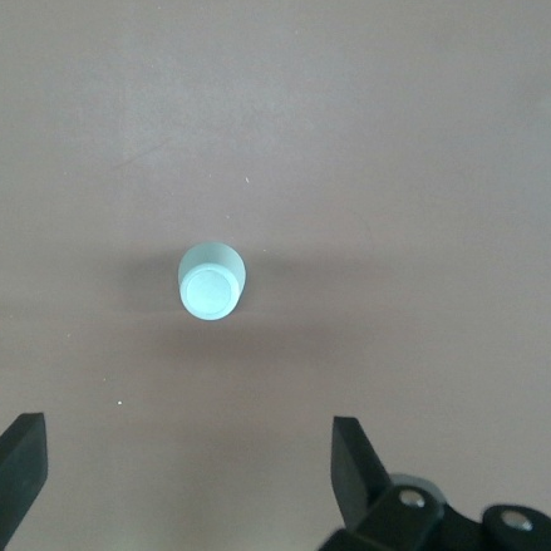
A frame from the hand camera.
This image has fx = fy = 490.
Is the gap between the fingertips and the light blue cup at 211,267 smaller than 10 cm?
No.

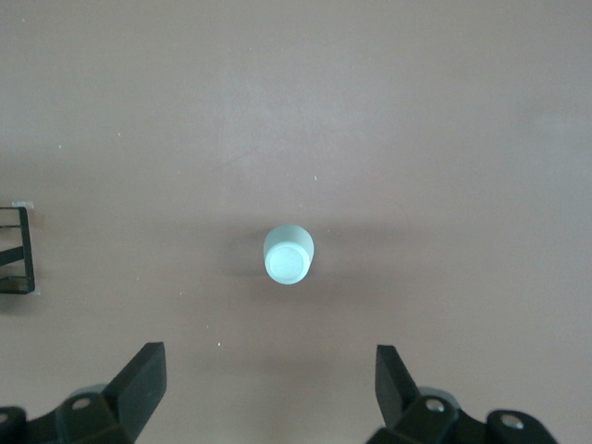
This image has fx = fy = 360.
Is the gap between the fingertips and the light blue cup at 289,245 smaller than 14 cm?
No.

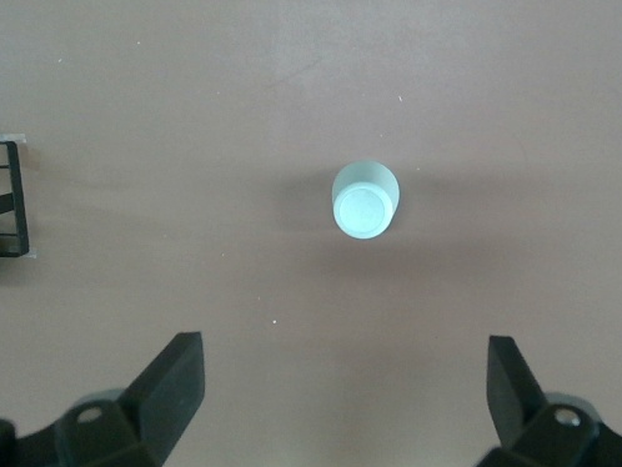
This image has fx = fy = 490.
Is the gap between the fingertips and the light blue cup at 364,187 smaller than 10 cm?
No.

